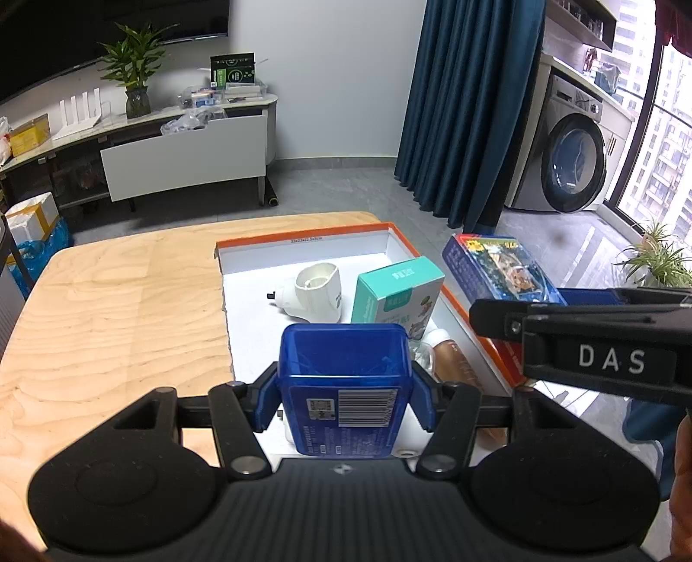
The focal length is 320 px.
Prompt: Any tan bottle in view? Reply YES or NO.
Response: YES.

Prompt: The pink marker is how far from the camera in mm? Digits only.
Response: Not found.

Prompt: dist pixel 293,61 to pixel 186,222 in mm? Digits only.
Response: 896

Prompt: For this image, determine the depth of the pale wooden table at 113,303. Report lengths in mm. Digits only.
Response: 332

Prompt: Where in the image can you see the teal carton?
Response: 396,294

